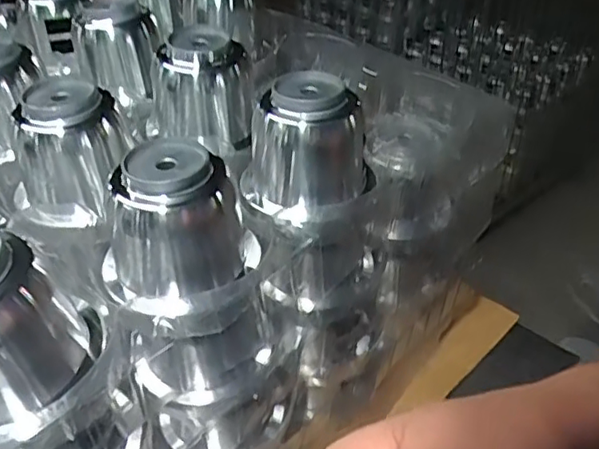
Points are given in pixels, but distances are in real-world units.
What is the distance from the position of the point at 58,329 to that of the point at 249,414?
0.186m

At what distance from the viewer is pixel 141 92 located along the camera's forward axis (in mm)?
530

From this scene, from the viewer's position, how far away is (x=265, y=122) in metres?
0.381

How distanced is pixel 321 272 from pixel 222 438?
0.140 meters

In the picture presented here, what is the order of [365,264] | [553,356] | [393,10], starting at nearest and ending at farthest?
[365,264]
[553,356]
[393,10]

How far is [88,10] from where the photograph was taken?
502mm

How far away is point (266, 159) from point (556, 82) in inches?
89.09

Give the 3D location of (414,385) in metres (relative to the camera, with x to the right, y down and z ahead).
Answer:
(0.109, 0.152, 0.584)

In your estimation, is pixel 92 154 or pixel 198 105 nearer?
pixel 92 154

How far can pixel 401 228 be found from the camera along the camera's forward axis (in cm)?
49.3

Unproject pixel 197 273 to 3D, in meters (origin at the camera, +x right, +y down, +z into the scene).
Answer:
(-0.057, 0.027, 0.345)

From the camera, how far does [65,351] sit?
0.304 metres

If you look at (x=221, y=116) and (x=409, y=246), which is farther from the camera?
(x=409, y=246)

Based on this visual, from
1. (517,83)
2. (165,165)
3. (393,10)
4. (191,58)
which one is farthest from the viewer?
(393,10)

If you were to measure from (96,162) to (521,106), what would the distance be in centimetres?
203.7

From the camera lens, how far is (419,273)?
0.556 m

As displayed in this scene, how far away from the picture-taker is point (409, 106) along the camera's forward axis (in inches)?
21.55

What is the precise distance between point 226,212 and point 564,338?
62.27 inches

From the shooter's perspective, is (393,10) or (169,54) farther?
(393,10)

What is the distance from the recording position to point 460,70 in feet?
8.026

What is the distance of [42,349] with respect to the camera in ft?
0.953

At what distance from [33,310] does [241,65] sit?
247mm

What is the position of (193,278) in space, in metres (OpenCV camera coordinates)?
(-0.059, 0.030, 0.345)
